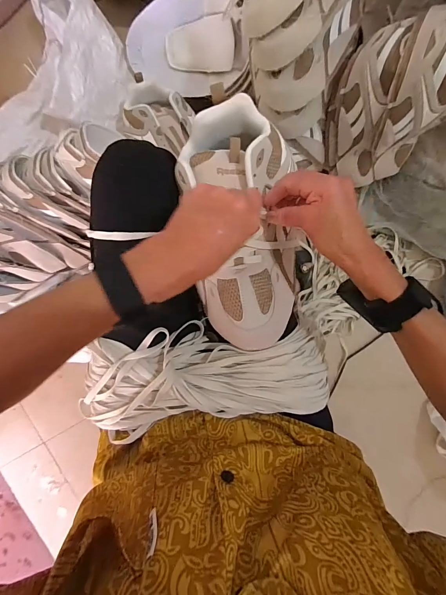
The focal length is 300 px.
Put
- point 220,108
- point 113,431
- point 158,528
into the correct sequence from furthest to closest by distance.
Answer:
point 113,431
point 220,108
point 158,528

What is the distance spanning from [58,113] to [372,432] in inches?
42.86

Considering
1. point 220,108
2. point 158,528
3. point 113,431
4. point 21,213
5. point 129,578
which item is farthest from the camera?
point 21,213

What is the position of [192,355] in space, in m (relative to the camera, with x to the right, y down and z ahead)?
(-0.038, 0.071, 0.376)

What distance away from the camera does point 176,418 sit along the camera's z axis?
36.9cm

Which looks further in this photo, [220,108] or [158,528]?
[220,108]

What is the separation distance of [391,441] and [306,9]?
0.95 m

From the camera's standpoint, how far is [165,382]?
33.6 cm

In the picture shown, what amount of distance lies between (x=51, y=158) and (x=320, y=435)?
1.930ft

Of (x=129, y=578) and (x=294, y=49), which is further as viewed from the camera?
(x=294, y=49)

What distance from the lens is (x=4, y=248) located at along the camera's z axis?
534mm

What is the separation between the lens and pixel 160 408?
0.35 m

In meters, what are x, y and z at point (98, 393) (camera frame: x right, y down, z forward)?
(-0.144, 0.112, 0.355)

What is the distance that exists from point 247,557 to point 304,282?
0.53 m

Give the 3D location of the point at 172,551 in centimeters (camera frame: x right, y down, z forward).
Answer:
(-3.4, 17.3, 20.8)

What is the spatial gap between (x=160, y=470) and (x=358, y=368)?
816mm

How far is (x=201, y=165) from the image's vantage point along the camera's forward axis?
1.050 ft

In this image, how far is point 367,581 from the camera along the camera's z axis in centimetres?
19.5

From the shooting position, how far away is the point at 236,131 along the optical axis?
0.34 meters

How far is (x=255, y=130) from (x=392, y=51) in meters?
0.29

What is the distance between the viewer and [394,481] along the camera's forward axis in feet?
2.62

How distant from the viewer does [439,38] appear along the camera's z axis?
403 millimetres

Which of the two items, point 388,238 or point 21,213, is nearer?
point 21,213
